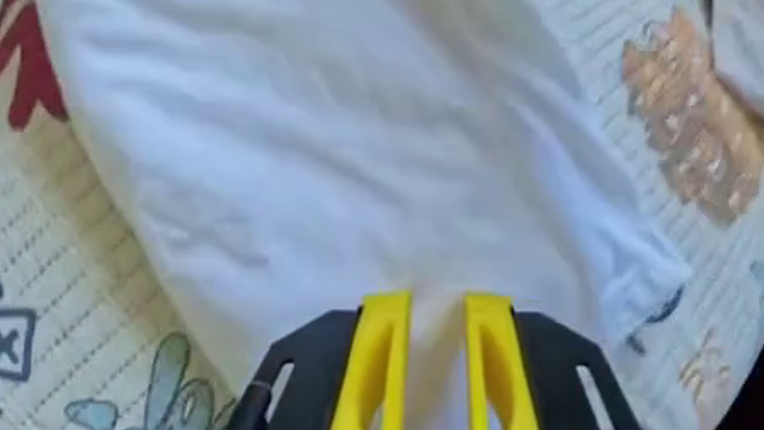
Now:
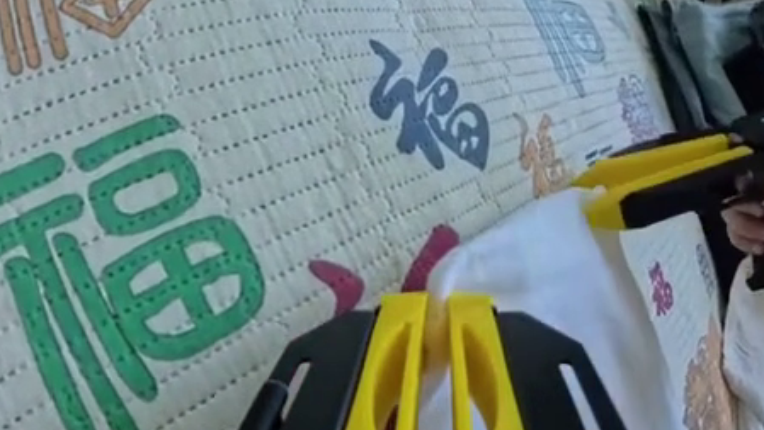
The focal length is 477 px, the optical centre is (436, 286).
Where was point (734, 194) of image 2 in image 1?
moved
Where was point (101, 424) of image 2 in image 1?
out of view
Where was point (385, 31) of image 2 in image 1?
out of view
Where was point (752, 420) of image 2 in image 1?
out of view
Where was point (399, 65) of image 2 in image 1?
out of view
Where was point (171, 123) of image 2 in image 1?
out of view
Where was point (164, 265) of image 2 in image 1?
out of view
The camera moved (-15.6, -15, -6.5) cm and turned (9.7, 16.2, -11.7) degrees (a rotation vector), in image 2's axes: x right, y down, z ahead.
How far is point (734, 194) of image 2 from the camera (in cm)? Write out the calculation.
Match in image 1: it moved, so can't triangulate
Depth by eye ≈ 21.9 cm
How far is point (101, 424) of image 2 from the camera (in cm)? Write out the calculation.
Match in image 1: out of view, so can't triangulate
Depth by eye ≈ 11.1 cm
